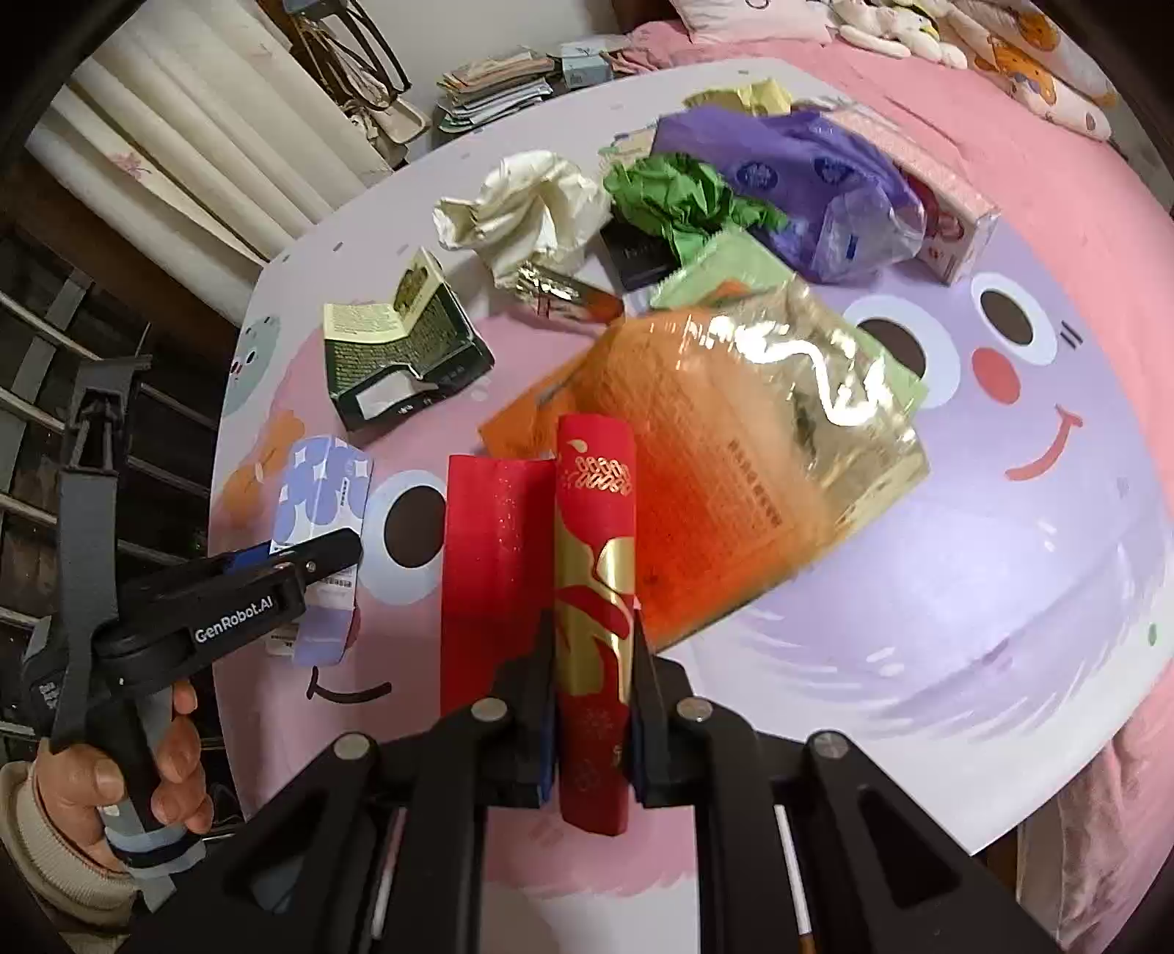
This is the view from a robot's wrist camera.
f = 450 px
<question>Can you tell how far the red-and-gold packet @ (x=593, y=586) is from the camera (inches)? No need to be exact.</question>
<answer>3 in</answer>
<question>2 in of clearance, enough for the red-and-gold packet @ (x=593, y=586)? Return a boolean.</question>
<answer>true</answer>
